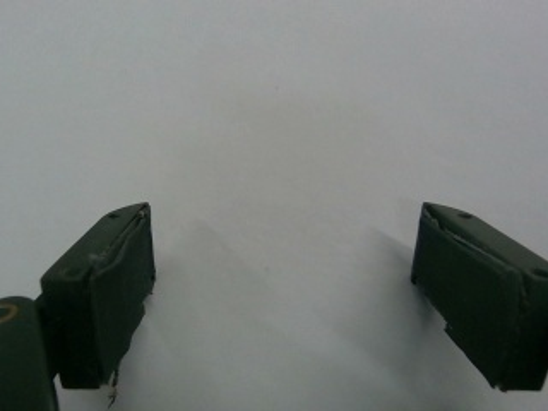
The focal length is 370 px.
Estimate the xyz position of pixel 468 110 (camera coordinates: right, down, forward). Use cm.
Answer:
(7.3, -3.6, 14.4)

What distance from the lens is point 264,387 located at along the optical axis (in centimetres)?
9.3

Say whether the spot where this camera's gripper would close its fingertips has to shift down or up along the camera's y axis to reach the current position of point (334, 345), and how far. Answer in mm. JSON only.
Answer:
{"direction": "down", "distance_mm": 30}

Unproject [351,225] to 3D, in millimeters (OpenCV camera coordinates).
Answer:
(24, 6, 116)

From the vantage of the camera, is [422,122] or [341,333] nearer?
[341,333]

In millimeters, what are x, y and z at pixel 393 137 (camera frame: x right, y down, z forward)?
(42, -24, 135)

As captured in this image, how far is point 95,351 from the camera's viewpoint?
0.061 meters

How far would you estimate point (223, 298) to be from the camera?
10.2cm

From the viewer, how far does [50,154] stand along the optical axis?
0.122 m

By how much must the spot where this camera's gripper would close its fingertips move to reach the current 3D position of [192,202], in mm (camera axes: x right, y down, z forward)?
(-28, -7, 3)

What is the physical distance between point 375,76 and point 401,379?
0.110m

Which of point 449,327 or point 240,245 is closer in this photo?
point 449,327

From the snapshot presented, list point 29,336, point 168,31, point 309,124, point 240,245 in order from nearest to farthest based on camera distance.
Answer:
1. point 29,336
2. point 240,245
3. point 309,124
4. point 168,31

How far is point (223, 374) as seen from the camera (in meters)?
0.093

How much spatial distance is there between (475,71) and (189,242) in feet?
0.438

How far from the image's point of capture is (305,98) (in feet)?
0.462

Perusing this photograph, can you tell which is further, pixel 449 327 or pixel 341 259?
pixel 341 259

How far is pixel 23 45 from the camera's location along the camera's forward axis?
0.149 m

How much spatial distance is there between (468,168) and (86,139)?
132mm

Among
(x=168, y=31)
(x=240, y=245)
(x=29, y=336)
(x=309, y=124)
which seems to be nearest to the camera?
(x=29, y=336)

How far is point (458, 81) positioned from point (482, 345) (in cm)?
11.6

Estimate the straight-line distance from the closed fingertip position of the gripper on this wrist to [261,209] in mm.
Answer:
9

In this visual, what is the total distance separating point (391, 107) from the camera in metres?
0.142

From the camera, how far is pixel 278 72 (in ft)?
0.482

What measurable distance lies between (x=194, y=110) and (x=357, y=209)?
0.068 m

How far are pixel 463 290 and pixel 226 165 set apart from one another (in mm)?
78

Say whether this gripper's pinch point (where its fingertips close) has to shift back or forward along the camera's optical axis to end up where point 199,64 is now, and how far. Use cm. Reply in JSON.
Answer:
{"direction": "forward", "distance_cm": 3.5}
